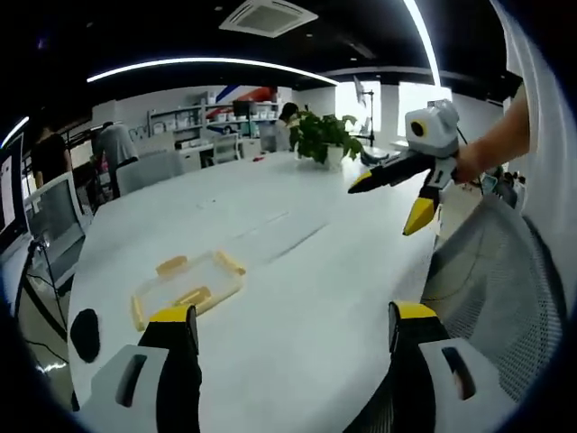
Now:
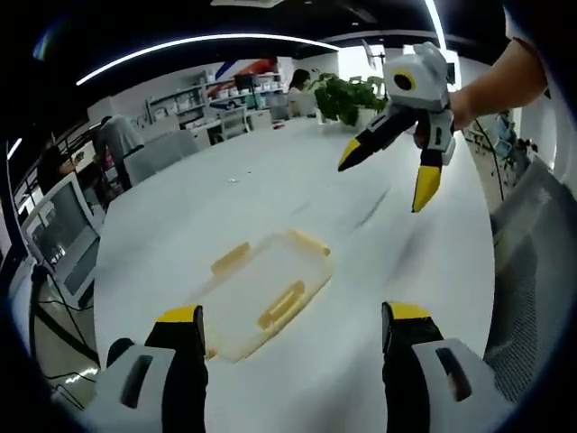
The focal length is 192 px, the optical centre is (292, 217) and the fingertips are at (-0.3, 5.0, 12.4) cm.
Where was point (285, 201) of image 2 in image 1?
[231, 228]
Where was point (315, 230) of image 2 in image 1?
[240, 254]
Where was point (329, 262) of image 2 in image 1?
[241, 280]
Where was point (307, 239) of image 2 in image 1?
[227, 260]
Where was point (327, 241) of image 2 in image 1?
[246, 263]
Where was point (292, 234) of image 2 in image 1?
[219, 254]
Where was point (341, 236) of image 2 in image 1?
[261, 261]
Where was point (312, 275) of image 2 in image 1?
[224, 287]
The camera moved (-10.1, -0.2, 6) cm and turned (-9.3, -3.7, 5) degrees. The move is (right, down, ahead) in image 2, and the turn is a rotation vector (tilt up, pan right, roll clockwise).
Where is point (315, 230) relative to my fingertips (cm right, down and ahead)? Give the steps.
In image 1: (240, 254)
Lens distortion: small
Without the rotation = (240, 254) rotated by (9.3, 3.7, -5) degrees = (256, 226)
Parallax in x = 256 - 315 = -59 px
Pixels from centre = 256 - 292 = -36 px
Depth = (focal length × move right - pixels from centre × move ahead) / parallax = (192 × (-10.1) - (-36) × 6) / (-59) = (-1939.2 - (-216)) / (-59) = -1723.2 / (-59) = 29.2 cm
Right of the camera = (x - centre x) × depth / focal length = (315 - 292) × 29.2 / 192 = 3.5 cm
Down from the camera = (y - centre y) × depth / focal length = (230 - 217) × 29.2 / 192 = 2.0 cm
From the fingertips = (right, down, depth) - fingertips = (3.5, 2.0, 29.2) - (-0.3, 5.0, 12.4) = (3.8, -3.0, 16.8) cm
Between the fingers? no
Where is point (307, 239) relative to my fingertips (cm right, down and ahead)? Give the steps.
In image 1: (227, 260)
Lens distortion: too large to triangulate
Depth ≈ 25.7 cm
Right of the camera = (x - centre x) × depth / focal length = (307 - 292) × 25.7 / 192 = 2.0 cm
Down from the camera = (y - centre y) × depth / focal length = (239 - 217) × 25.7 / 192 = 2.9 cm
From the fingertips = (right, down, depth) - fingertips = (2.0, 2.9, 25.7) - (-0.3, 5.0, 12.4) = (2.3, -2.1, 13.3) cm
Between the fingers? no
